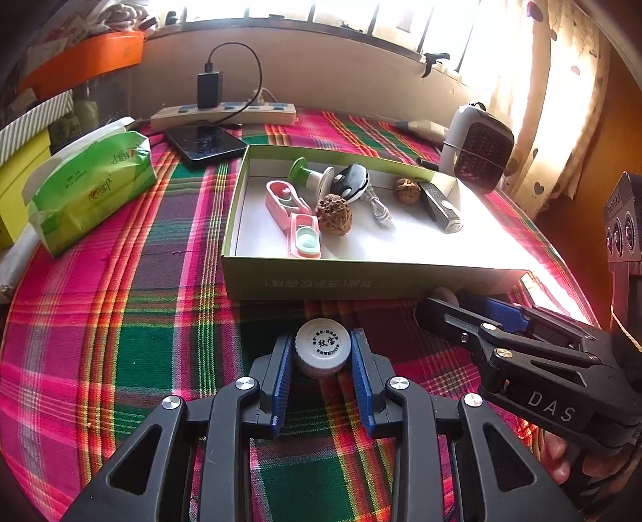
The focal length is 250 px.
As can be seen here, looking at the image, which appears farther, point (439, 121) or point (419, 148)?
point (439, 121)

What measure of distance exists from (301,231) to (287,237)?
29 mm

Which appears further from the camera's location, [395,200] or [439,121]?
[439,121]

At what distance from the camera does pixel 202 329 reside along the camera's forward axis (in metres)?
0.12

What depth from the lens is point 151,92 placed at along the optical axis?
332mm

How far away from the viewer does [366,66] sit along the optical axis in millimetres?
417

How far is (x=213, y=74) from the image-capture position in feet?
0.90

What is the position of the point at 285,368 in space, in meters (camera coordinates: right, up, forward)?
(-0.014, -0.038, 0.093)

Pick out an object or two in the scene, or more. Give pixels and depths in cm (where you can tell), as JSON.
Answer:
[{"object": "small white bottle", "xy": [323, 350], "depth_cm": 11.0}, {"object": "green tissue pack", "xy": [88, 189]}, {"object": "black speaker", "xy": [624, 225]}, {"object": "green box", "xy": [321, 277], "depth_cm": 12.7}]

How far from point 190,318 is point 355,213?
158 millimetres

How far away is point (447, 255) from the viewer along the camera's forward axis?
8.00 inches

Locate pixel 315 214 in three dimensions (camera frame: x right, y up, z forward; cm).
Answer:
(-0.4, 4.3, 17.7)

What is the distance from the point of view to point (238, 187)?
0.16 meters

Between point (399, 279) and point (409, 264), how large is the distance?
0.01 meters

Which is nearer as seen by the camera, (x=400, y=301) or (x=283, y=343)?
(x=283, y=343)

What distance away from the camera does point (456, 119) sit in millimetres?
263

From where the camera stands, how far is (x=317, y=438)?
9.8 cm

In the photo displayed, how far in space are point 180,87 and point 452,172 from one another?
557 mm
